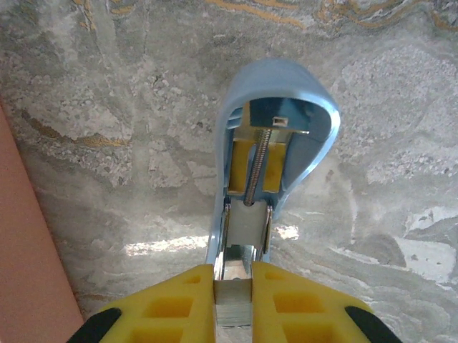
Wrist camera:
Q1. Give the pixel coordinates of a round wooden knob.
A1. can't see any round wooden knob

Q2. How much lateral travel brings the tool tip in line with the pale-blue stapler at (275, 136), in cm?
A2. 1.3 cm right

